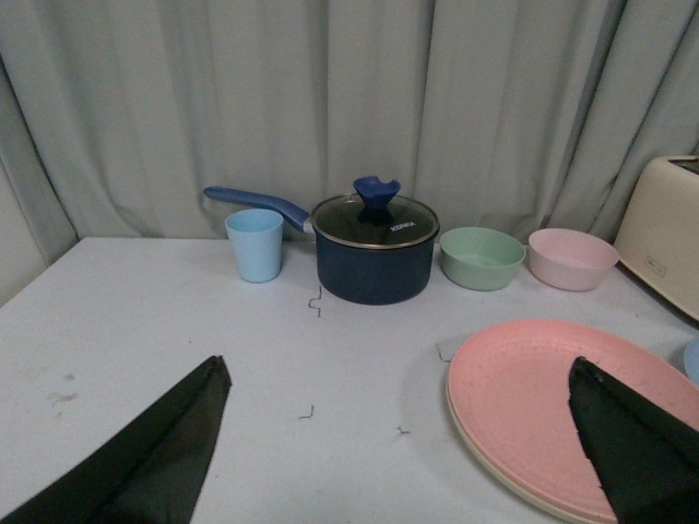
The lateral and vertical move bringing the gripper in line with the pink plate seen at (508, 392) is 14.5 cm to the right and 24.5 cm down.
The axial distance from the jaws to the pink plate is 22.6 cm.
